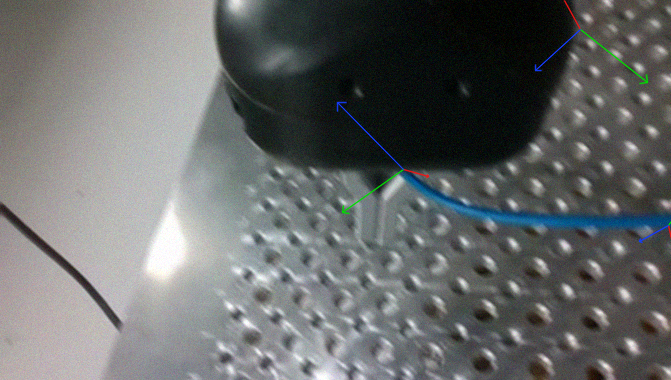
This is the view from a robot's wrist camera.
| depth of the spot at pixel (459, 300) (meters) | 0.20 |
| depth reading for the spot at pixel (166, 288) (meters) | 0.24 |
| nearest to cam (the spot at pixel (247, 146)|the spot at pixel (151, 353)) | spot at pixel (151, 353) |
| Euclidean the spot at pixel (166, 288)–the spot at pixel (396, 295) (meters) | 0.12 |
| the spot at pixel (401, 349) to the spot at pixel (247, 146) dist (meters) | 0.15 |
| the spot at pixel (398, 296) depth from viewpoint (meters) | 0.21 |
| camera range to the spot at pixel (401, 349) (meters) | 0.20 |
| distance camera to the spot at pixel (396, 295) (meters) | 0.21 |
